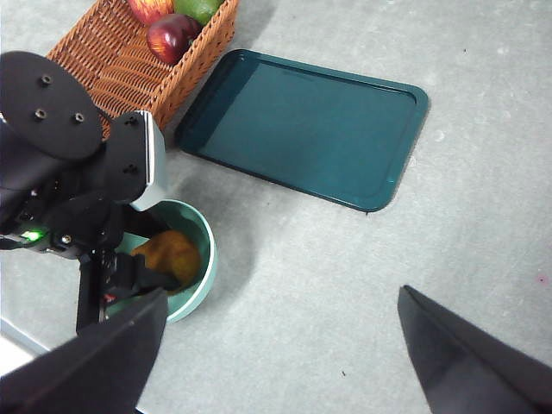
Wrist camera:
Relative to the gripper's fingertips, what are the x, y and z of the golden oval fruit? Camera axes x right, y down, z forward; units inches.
(-4.1, 0.5, 9.0)

